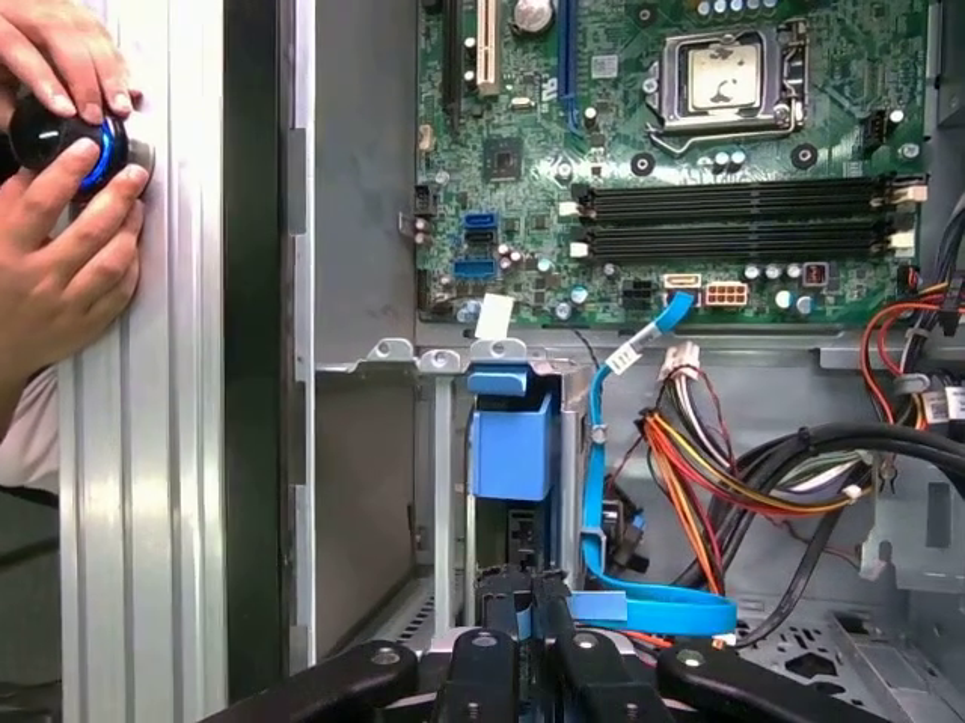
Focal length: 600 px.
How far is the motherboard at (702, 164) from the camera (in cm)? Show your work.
Real size ≈ 25.1 cm
Edge pixels: (418, 164), (923, 164)
Apparent size = 923 - 418 = 505 px
Distance from the camera = focal length × real size / apparent size = 600 × 25.1 / 505 = 29.8 cm
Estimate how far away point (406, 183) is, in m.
0.33
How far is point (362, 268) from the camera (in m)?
0.28
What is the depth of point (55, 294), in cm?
36.5
